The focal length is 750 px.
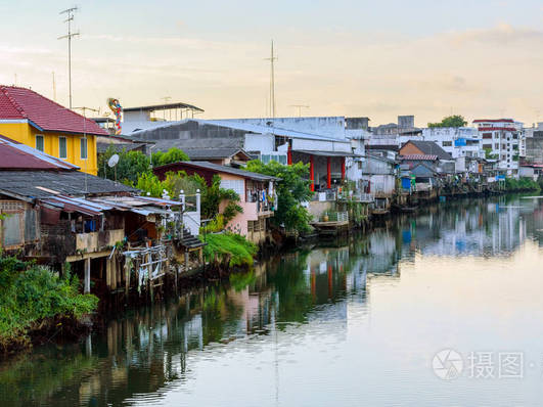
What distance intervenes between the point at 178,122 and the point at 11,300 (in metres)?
32.9

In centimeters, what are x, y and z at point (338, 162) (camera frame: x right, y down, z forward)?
(499, -306, 5503)

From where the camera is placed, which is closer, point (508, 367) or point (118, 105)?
point (508, 367)

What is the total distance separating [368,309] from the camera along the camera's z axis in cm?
2429

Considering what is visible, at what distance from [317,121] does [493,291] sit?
103 ft

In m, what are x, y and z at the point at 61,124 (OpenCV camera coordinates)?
(-7.76, -2.94, 27.97)

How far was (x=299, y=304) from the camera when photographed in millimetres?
25217

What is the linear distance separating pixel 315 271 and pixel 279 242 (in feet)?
18.7

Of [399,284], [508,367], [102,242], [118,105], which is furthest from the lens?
[118,105]

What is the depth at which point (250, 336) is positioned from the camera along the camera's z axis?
20.5 metres

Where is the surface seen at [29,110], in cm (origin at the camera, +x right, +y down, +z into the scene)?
(-874, -334, 2728)

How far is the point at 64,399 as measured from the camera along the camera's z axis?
610 inches

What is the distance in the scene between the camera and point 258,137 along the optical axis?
45660 millimetres

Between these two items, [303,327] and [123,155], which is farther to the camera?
[123,155]

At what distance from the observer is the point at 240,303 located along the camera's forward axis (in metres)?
24.9

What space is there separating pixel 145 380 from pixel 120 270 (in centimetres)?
640

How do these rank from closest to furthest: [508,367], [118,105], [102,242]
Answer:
[508,367] < [102,242] < [118,105]

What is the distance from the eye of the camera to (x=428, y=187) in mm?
77105

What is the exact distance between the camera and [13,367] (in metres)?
16.5

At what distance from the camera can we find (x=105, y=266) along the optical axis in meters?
22.2

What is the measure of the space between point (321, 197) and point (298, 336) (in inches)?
982

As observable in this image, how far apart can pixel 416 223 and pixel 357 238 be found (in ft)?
43.5

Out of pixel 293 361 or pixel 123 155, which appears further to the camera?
pixel 123 155
